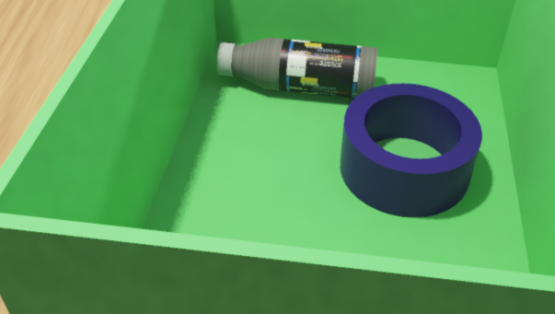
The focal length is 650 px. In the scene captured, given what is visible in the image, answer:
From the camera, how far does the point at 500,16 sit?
1.965 feet

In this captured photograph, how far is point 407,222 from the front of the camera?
492 millimetres

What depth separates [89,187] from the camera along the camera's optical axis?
382mm

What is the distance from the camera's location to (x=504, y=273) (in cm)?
25.4

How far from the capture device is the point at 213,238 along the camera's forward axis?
267mm

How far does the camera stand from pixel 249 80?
23.56 inches

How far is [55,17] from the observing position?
70.6cm

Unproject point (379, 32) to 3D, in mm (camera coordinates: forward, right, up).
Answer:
(632, 100, 122)

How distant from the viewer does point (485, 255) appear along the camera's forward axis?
0.47 meters

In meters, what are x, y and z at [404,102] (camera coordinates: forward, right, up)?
(0.535, 0.106, 0.045)

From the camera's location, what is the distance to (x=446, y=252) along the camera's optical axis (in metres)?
0.47

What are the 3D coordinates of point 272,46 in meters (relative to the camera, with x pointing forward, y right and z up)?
(0.581, -0.004, 0.099)

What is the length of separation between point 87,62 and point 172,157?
0.631ft
